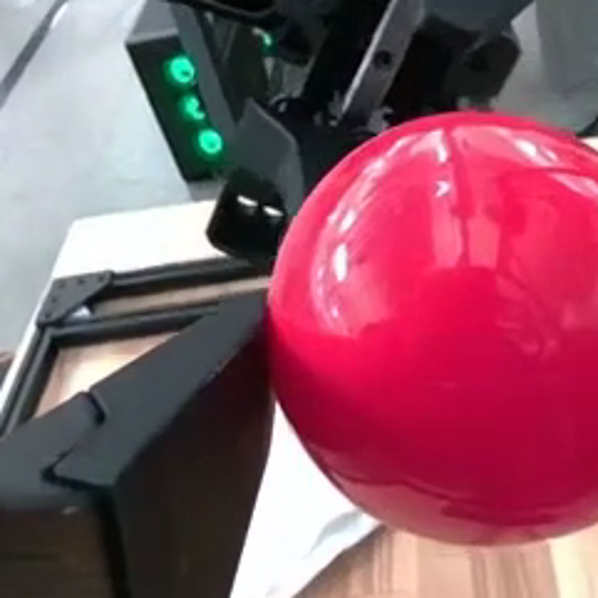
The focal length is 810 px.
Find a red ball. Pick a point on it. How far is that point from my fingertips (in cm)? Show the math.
Where the fingertips would meet: at (496, 333), depth ≈ 11.0 cm
Red ball: at (485, 318), depth ≈ 8.9 cm
Ahead = object depth - fingertip depth = 8.9 - 11.0 = -2.1 cm
Right of the fingertips ≈ -0.3 cm
Down from the fingertips ≈ -0.5 cm
Total distance = √(ahead² + right² + down²) = √((-2.1)² + (-0.3)² + (-0.5)²) = 2.2 cm
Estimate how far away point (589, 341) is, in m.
0.090
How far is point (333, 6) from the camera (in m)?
0.225
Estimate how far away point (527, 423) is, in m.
0.089
